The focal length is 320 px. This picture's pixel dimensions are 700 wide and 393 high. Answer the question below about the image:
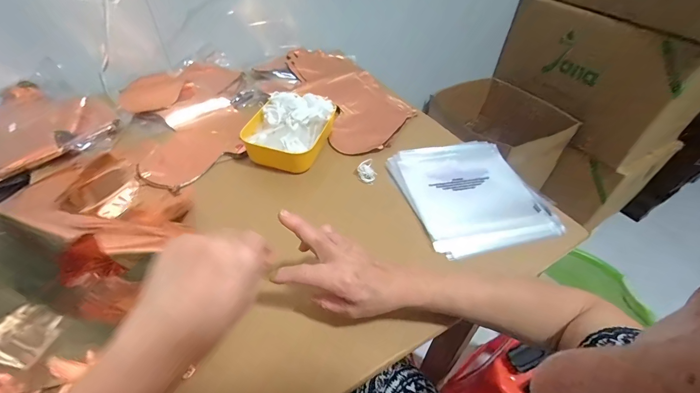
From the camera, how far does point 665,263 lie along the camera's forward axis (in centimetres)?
176.3

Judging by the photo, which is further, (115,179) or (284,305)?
(115,179)

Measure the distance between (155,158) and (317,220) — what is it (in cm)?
33.7

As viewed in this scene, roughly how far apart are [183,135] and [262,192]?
243 millimetres

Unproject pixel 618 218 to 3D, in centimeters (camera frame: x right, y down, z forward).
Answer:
(153.5, 12.4, 181.0)

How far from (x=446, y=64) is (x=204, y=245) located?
3.509ft

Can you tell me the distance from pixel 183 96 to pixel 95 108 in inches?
6.51

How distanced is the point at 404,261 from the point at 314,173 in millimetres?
225

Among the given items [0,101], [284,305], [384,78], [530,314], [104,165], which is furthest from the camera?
[384,78]

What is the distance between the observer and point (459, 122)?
1.499 metres

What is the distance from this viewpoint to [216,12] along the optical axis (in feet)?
2.748

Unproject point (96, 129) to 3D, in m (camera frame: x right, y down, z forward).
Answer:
(-0.500, -0.131, 0.623)

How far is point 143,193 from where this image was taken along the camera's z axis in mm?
528

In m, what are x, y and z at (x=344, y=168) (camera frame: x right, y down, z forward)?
(-0.010, -0.052, 0.592)

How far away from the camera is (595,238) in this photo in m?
1.851

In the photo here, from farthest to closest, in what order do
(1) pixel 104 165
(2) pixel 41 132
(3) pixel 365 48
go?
1. (3) pixel 365 48
2. (2) pixel 41 132
3. (1) pixel 104 165

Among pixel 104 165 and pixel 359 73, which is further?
pixel 359 73

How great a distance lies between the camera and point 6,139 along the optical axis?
58.4 cm

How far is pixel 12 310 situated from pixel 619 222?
2423 millimetres

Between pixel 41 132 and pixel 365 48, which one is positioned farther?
pixel 365 48

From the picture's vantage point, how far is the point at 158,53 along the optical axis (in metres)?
0.752

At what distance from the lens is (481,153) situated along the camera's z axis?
612 mm

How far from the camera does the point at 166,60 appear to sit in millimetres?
777
